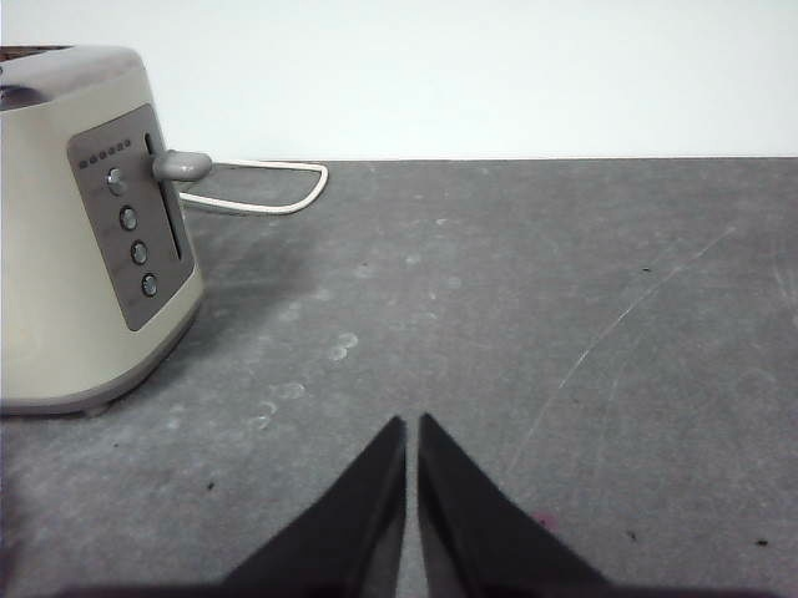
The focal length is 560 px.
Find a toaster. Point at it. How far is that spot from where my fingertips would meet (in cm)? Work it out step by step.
Where the fingertips would meet: pixel (413, 432), depth ≈ 12.3 cm
Toaster: pixel (104, 280), depth ≈ 29.8 cm
Forward = object depth − fingertip depth = 29.8 − 12.3 = 17.5 cm
Right of the fingertips ≈ -16.2 cm
Down from the fingertips ≈ -3.8 cm
Total distance = √(forward² + right² + down²) = √(17.5² + (-16.2)² + (-3.8)²) = 24.1 cm
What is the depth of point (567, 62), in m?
0.651
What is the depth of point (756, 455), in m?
0.284
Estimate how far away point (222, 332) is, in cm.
40.2
